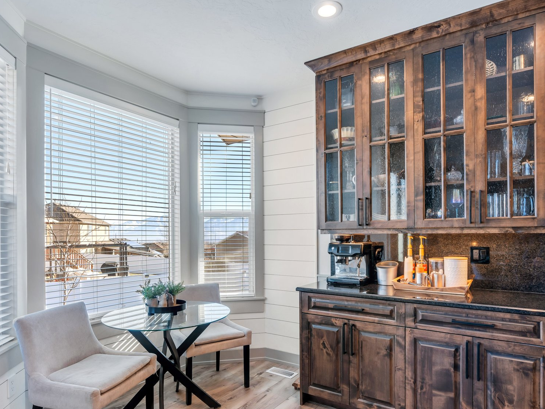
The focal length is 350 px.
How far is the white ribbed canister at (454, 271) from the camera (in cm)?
239.8
